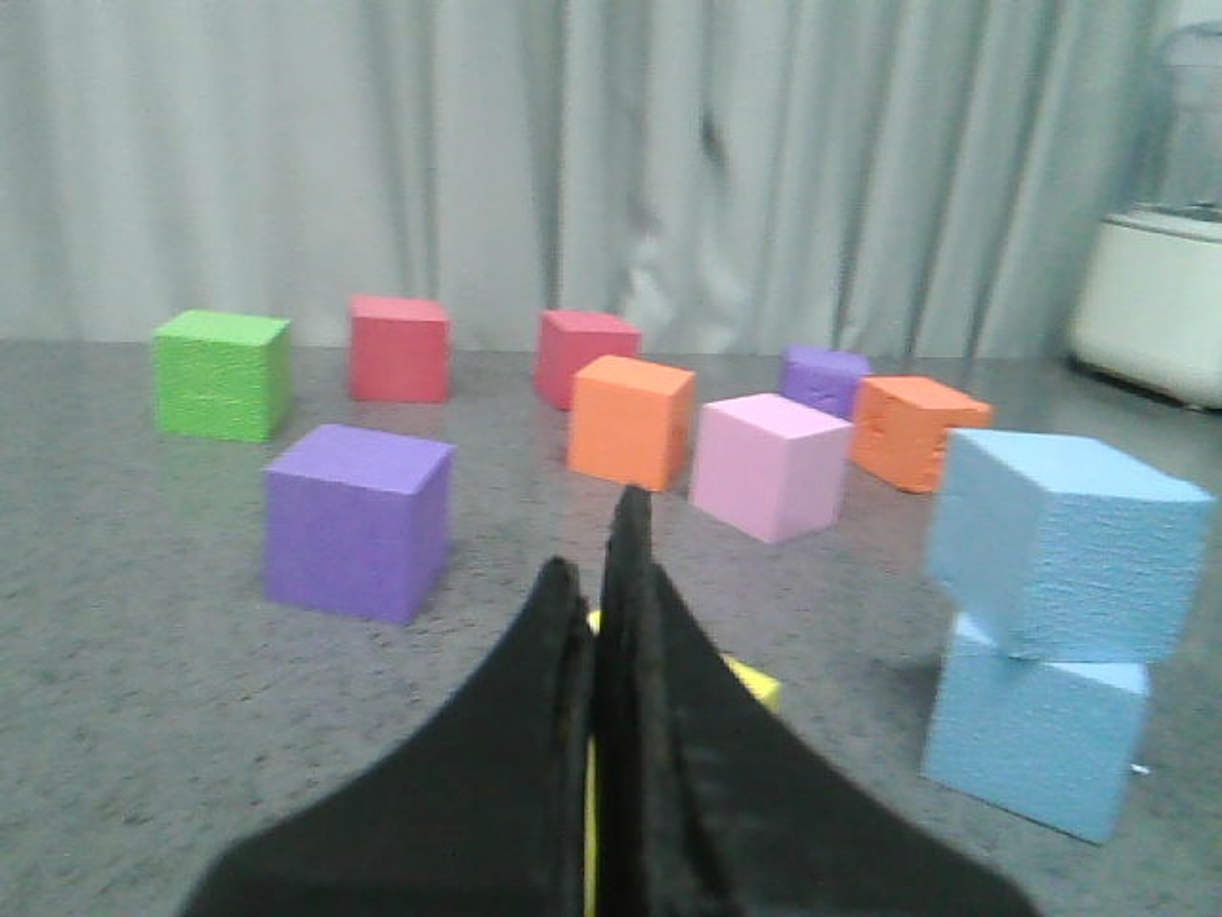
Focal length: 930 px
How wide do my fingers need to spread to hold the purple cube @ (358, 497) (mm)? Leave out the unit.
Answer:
80
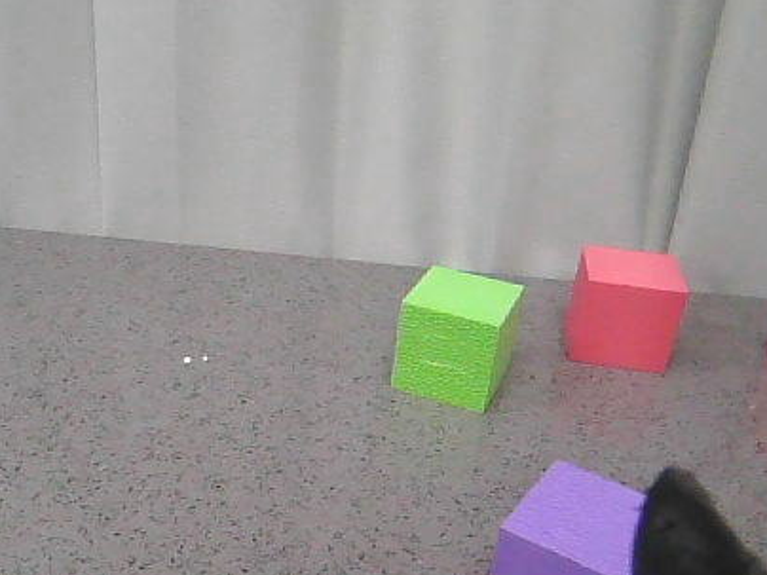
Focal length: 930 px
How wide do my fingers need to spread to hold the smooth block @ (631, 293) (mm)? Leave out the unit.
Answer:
67
